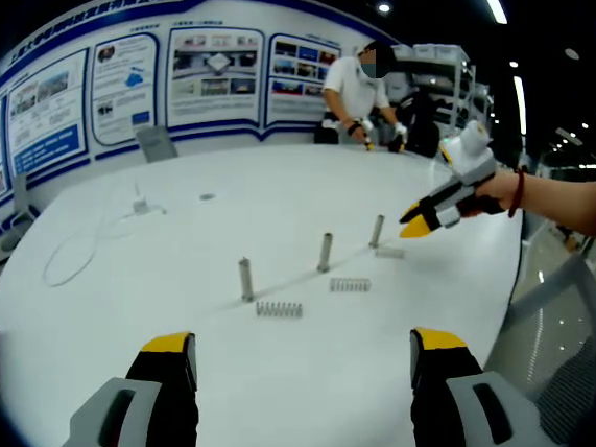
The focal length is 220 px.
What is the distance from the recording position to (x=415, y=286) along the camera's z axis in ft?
0.931

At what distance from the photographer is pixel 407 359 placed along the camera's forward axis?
7.20 inches

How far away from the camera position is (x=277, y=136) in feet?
7.769

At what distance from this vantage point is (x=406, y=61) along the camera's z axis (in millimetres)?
1807

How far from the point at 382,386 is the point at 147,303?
0.945ft

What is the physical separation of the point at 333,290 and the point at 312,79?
8.715ft

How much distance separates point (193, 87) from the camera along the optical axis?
1.634 m

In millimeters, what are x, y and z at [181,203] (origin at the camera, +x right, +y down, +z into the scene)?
(-280, -50, 477)

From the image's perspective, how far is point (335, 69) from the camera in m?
1.243

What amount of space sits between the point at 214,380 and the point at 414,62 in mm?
2881

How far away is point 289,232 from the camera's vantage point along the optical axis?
395 millimetres

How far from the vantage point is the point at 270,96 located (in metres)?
2.098

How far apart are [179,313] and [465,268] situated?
18.19 inches

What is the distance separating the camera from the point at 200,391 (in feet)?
0.477

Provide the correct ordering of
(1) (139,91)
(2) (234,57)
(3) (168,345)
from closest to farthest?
(3) (168,345) < (1) (139,91) < (2) (234,57)

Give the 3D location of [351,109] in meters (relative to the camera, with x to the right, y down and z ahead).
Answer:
(0.375, -0.813, 1.390)

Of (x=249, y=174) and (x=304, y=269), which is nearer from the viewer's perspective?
(x=304, y=269)

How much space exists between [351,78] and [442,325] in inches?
61.02

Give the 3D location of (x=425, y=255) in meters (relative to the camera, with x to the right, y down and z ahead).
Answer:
(0.232, 0.057, 0.354)

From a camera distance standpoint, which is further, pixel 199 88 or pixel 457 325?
pixel 199 88

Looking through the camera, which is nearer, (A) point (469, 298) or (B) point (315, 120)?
(A) point (469, 298)

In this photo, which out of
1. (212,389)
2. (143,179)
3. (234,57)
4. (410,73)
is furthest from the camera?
(410,73)

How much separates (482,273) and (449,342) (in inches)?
14.54
